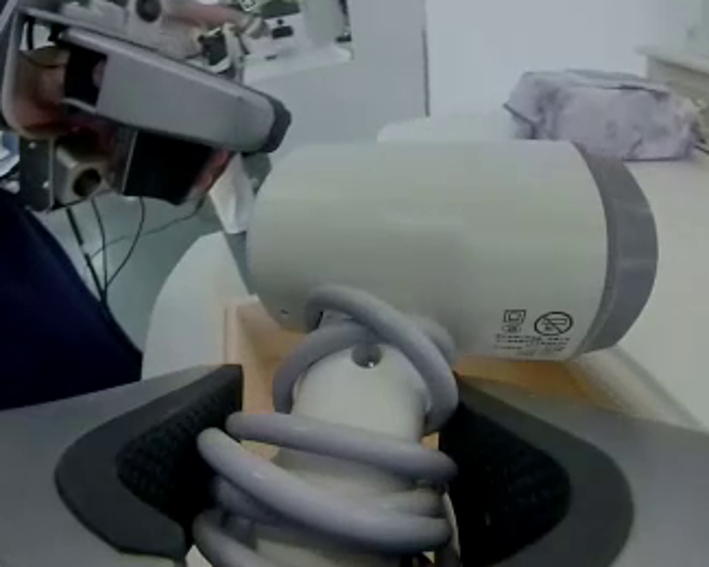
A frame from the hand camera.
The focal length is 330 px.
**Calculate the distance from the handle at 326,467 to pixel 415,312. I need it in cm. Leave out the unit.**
4

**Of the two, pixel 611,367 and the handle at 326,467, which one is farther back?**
pixel 611,367

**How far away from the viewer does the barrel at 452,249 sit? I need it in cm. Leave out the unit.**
8

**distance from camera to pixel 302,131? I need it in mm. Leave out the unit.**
970

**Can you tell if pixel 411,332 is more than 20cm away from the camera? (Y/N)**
N

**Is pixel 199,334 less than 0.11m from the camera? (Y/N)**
N

